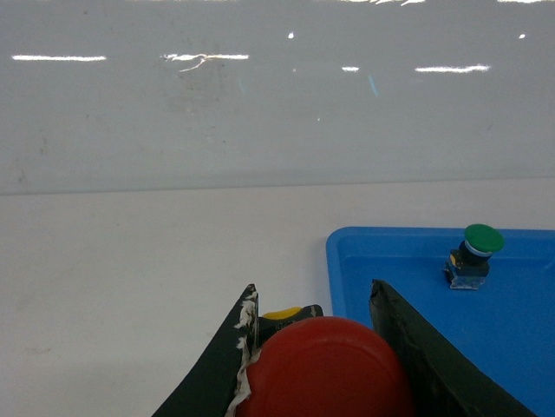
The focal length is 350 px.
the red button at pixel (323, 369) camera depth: 6.9 cm
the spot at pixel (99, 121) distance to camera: 48.6 cm
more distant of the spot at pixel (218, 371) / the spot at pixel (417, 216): The spot at pixel (417, 216)
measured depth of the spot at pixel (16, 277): 40.0 cm
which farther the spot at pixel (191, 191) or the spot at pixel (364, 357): The spot at pixel (191, 191)
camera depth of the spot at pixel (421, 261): 42.4 cm
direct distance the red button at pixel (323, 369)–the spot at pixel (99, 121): 52.1 cm
